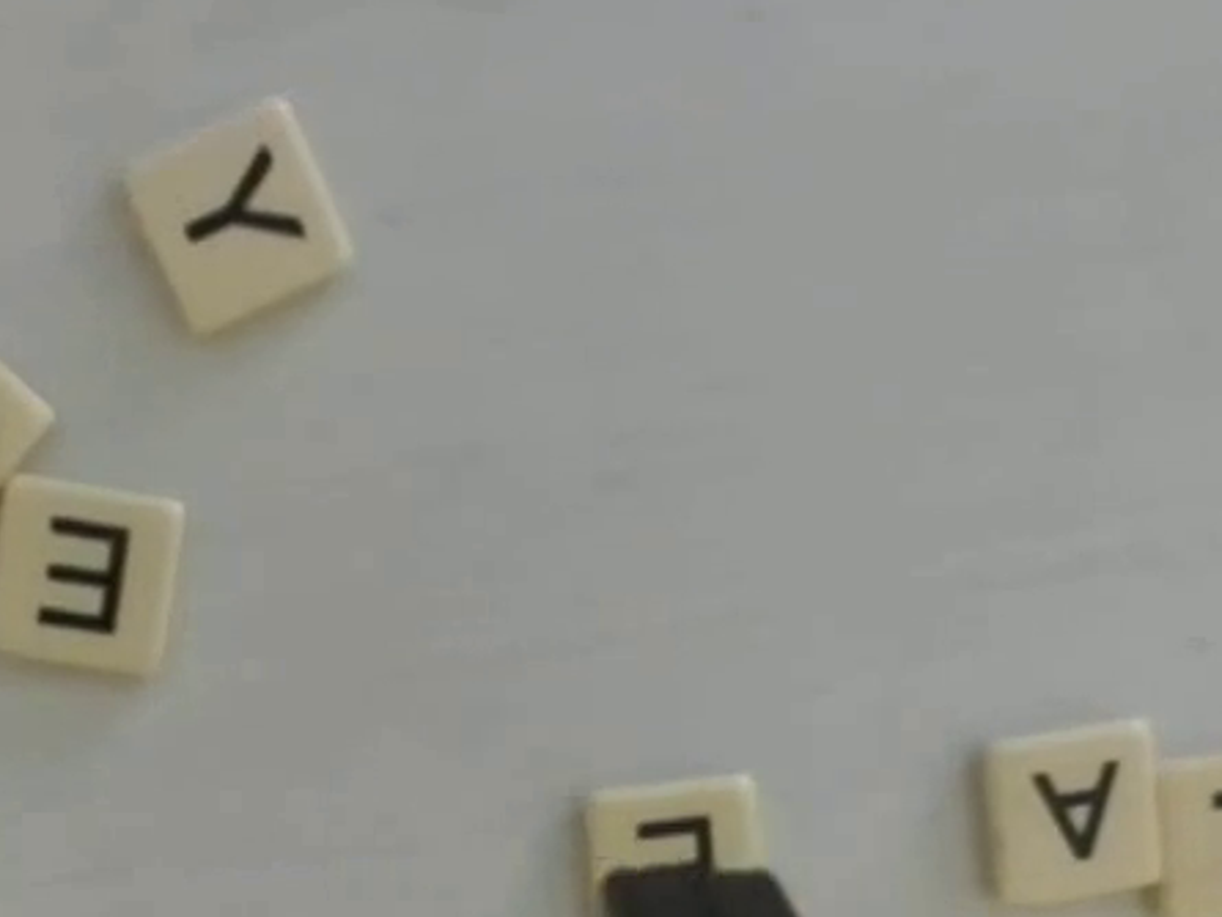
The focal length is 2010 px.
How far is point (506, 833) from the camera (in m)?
0.22
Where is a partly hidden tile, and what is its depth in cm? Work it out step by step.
Position in the image: (676, 800)
Opposite edges: (581, 848), (759, 818)
Size in pixels = √((759 - 581)² + (848 - 818)²) = 181 px
Real size ≈ 2.0 cm
Depth = focal length × real size / size in pixels = 2010 × 2.0 / 181 = 22.2 cm
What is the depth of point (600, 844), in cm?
22.0
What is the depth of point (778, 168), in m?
0.21
